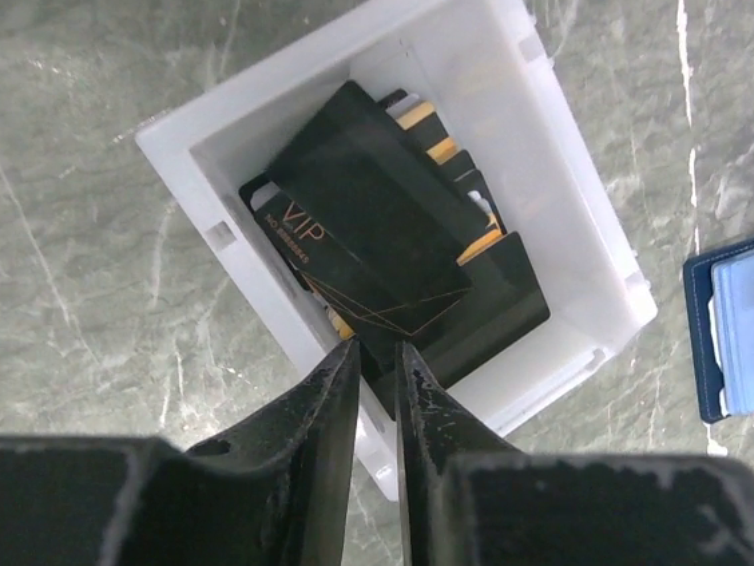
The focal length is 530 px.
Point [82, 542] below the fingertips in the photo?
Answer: yes
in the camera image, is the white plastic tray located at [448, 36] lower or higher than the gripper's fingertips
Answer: higher
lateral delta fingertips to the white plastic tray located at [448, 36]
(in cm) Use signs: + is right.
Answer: 1.5
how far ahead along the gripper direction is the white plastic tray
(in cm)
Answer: 10.3
